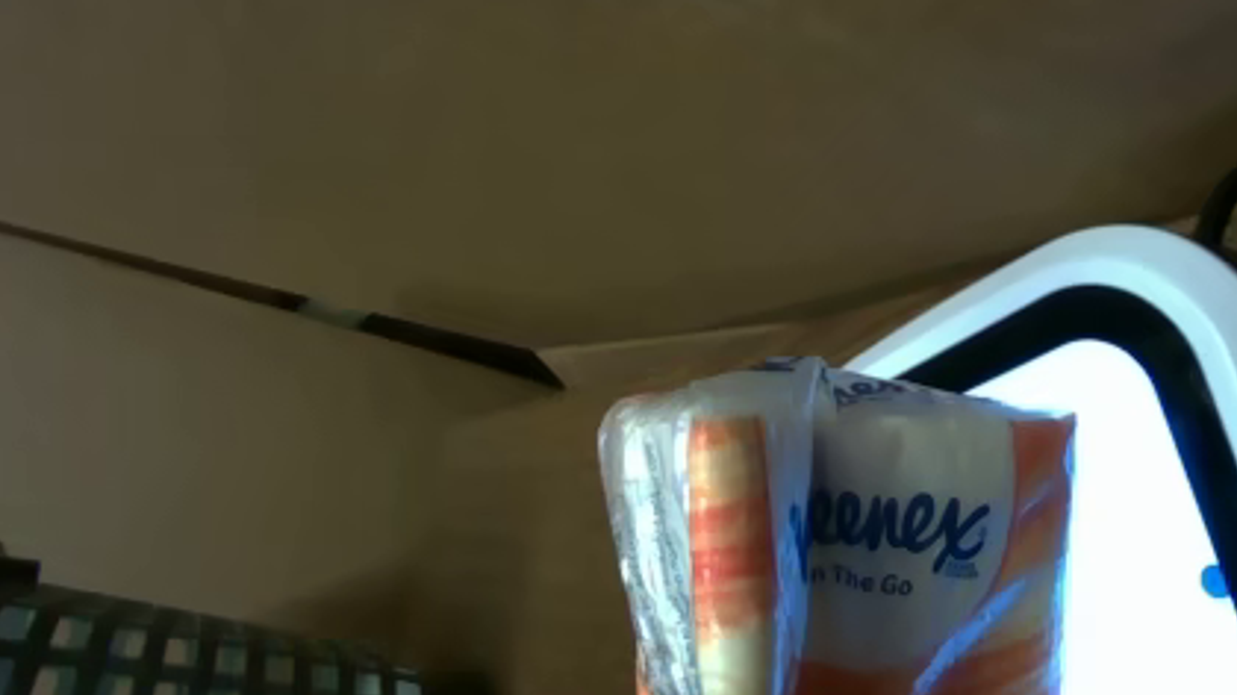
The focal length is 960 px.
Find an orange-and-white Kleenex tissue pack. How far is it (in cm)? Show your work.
Pixel: (840, 502)
Endpoints: (638, 646), (1059, 655)
Span in pixels = sqrt((1059 - 638)^2 + (655 - 646)^2) = 421 px
Actual span ≈ 4.4 cm
Distance = focal length * actual span / span in pixels = 960 * 4.4 / 421 = 10.0 cm
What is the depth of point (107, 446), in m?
0.793
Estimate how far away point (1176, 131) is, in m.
0.192
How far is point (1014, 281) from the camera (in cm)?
12.6
